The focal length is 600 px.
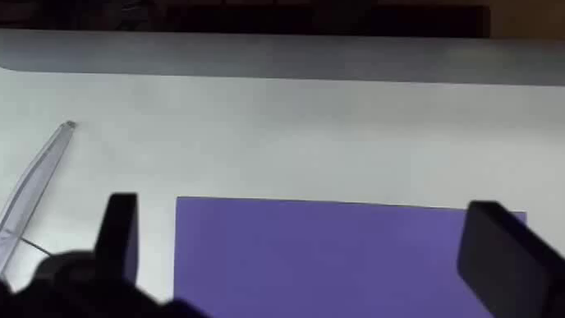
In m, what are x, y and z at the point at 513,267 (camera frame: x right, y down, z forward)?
(0.051, 0.024, 0.145)

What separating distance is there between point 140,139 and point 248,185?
93 mm

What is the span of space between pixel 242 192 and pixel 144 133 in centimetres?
9.1

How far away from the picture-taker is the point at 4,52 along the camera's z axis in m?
0.47

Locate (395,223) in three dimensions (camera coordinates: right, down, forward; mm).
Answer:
(85, 50, 484)

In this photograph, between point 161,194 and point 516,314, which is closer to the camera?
point 516,314

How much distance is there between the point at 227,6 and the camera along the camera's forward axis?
3.989 feet

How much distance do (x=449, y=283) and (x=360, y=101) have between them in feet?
0.51

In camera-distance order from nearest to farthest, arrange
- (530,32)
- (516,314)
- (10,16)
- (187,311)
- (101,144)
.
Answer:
1. (187,311)
2. (516,314)
3. (101,144)
4. (10,16)
5. (530,32)

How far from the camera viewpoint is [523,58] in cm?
48.8

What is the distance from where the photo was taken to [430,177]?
485mm

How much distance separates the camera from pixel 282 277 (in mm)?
480

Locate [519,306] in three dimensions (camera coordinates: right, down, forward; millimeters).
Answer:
(51, 33, 143)

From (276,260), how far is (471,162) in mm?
166

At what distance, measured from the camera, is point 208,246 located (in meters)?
0.48

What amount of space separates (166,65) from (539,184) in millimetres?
299

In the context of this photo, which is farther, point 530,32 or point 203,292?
point 530,32

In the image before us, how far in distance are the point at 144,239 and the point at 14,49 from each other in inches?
7.41

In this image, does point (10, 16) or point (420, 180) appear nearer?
point (420, 180)

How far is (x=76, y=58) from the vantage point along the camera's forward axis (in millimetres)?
468

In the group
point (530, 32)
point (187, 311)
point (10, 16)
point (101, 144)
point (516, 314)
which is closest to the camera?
point (187, 311)

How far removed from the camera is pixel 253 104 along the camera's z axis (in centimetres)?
47.7

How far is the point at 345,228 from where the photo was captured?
48.2 cm
